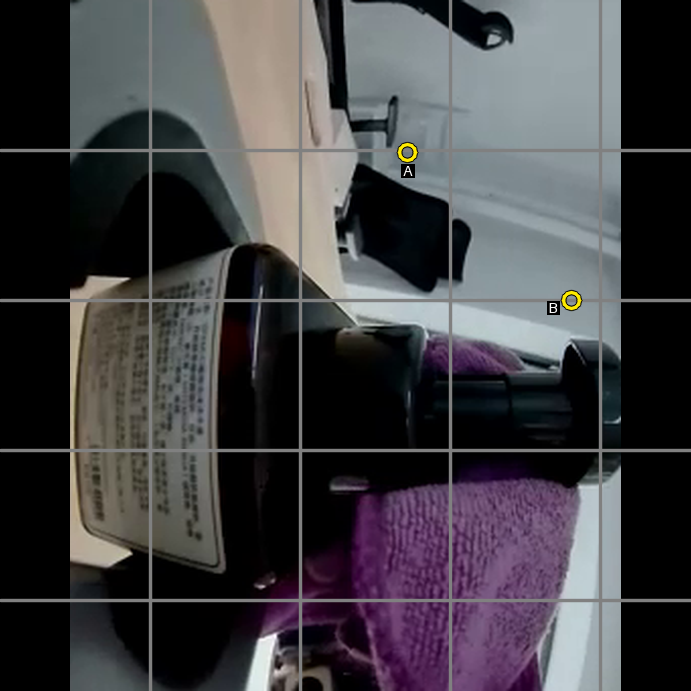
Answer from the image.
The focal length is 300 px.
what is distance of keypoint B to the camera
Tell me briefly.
Roughly 137 cm.
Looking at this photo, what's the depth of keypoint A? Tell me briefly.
190 cm from the camera.
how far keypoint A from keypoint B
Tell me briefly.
About 140 cm, straight-line.
